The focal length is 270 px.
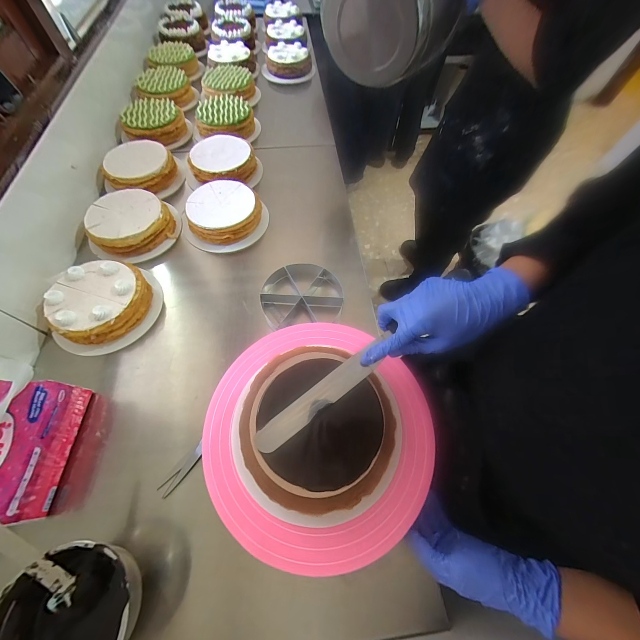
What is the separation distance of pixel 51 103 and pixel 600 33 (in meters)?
1.102

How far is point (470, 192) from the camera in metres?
0.767

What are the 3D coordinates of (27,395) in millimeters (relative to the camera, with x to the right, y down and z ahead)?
(-441, 114, 411)

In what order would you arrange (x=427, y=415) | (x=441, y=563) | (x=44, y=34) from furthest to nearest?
(x=44, y=34) → (x=427, y=415) → (x=441, y=563)

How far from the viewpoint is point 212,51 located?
1.036m

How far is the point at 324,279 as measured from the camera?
622 mm

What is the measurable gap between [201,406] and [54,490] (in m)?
0.233

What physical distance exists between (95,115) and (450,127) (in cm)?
100.9

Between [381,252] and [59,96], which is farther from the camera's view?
[381,252]

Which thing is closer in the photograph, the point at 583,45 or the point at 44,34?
the point at 583,45

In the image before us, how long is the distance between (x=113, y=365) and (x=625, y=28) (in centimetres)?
110.0

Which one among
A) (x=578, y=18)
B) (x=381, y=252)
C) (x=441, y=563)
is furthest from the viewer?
(x=381, y=252)

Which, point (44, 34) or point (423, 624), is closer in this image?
point (423, 624)

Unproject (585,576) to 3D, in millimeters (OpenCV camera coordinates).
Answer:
(253, 244, 260)

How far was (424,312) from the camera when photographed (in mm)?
283

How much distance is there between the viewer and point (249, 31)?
1.145m

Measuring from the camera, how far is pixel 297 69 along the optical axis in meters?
1.042

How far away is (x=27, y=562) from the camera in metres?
0.316

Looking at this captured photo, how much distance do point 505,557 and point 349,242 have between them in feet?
1.987

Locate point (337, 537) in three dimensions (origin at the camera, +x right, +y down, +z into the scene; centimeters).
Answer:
(2.0, 24.2, 30.3)

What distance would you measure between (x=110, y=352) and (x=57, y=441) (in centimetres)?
17.0

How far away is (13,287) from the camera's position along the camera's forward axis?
0.548 metres

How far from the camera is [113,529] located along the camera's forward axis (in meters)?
0.412
